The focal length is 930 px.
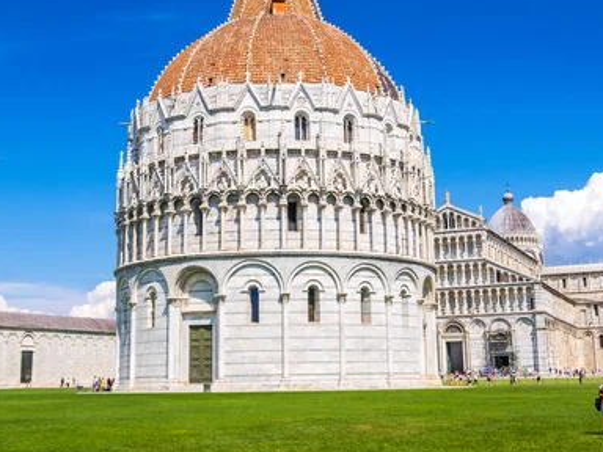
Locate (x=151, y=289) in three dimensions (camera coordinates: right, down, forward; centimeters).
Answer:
(-940, 398, 5839)

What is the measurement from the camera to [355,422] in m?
24.5

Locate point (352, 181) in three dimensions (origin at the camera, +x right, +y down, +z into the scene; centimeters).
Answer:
(313, -275, 5688)

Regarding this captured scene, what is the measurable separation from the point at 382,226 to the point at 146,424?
34494 mm

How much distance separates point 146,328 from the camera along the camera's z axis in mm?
58386

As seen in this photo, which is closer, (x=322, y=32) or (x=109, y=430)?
(x=109, y=430)

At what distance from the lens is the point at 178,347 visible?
56342 millimetres

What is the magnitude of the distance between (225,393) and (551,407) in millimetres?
23699

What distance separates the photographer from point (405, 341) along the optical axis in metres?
59.0

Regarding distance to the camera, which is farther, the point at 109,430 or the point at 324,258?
the point at 324,258

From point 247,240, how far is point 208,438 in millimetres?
34507

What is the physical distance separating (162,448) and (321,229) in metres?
36.9

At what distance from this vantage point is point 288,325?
54.5 m

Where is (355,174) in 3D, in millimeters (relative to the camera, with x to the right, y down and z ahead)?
(3334, -3145, 56991)

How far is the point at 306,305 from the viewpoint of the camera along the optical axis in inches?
2164

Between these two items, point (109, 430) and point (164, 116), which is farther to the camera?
point (164, 116)

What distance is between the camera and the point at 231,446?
19.4 meters

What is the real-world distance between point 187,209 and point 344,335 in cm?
1221

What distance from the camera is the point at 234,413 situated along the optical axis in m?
29.9

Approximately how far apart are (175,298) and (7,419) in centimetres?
2789

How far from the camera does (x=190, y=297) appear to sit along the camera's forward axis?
56.8 meters
